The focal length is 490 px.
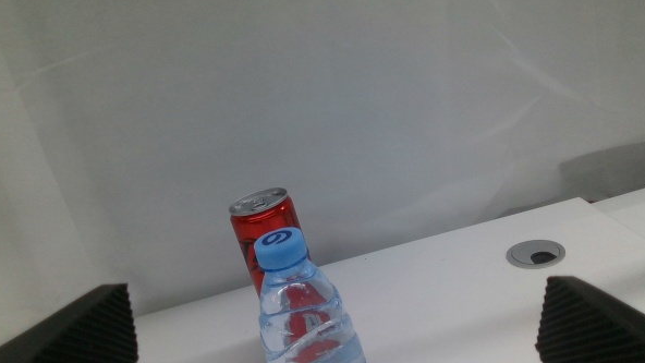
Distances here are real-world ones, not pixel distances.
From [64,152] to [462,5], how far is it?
485mm

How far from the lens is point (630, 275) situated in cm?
44.8

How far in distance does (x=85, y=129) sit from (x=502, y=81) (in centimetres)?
49.6

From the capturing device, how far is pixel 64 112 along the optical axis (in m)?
0.548

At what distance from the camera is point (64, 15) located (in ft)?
1.700

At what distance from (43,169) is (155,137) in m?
0.132

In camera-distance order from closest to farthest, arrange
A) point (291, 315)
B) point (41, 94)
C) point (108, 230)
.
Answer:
point (291, 315) → point (41, 94) → point (108, 230)

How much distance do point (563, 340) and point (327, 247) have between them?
540 millimetres

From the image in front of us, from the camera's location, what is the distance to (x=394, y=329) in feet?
1.513

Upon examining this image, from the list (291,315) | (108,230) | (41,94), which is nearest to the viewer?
(291,315)

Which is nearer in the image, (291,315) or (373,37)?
(291,315)

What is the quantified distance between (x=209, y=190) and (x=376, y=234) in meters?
0.221

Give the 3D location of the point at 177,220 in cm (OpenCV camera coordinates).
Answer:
(-18.0, 4.9, 60.6)

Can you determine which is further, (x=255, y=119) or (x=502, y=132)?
(x=502, y=132)

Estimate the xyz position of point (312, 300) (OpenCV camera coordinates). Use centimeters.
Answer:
(-0.6, 7.1, 29.4)

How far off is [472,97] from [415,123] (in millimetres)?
76

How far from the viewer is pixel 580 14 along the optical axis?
0.603 metres

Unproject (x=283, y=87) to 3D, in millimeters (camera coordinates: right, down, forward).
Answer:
(-45, -108, 571)

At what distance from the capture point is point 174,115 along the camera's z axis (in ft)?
1.857

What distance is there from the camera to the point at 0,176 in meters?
0.559

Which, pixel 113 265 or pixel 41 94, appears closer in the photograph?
pixel 41 94

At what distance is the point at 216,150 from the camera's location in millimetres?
585

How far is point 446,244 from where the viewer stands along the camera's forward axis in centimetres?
59.0
